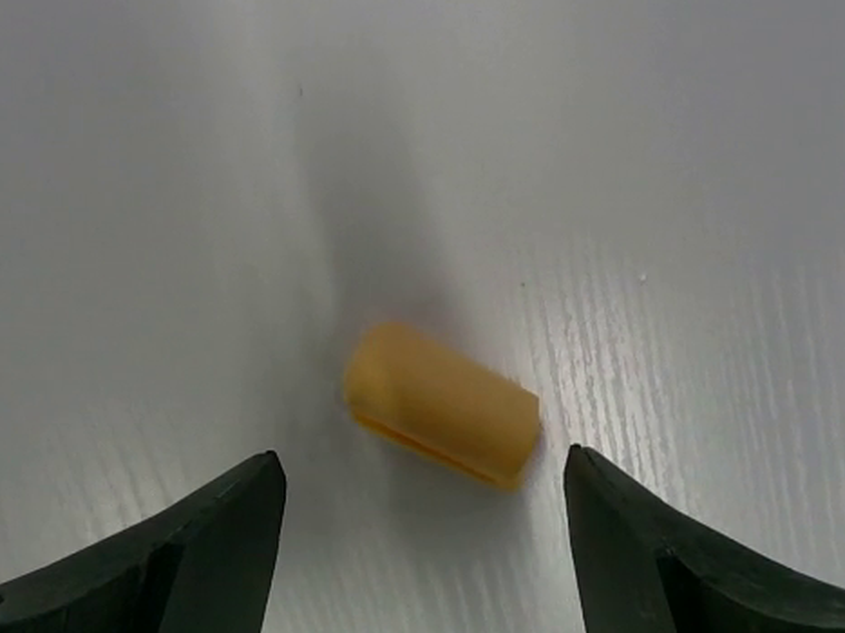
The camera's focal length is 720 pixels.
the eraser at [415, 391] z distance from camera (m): 0.144
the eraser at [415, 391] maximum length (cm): 4.2
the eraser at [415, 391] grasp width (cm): 2.2
